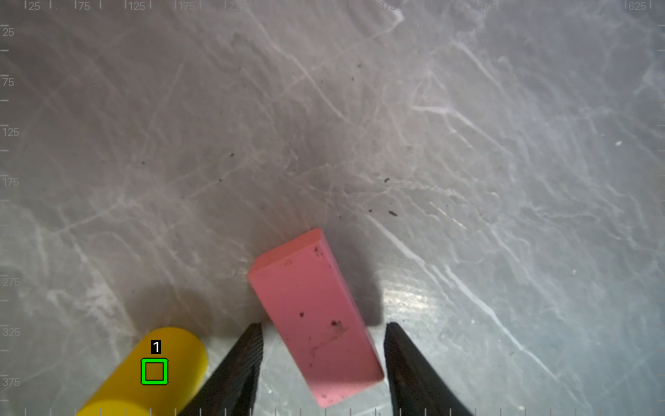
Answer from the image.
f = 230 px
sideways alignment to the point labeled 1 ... left 5.8 cm
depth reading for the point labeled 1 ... 8.1 cm
